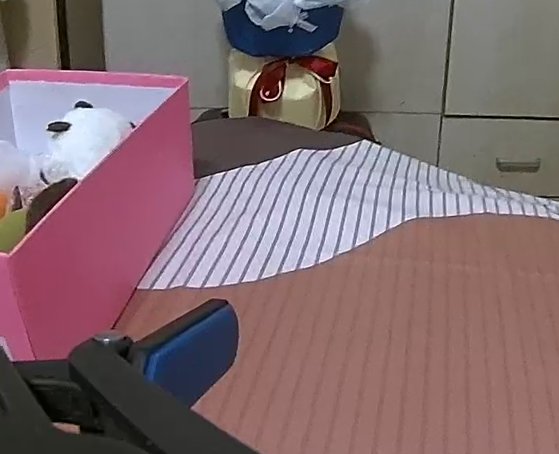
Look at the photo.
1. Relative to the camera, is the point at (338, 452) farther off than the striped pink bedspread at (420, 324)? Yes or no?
No
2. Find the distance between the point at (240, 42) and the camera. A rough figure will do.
90 cm
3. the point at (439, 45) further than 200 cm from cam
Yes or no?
No
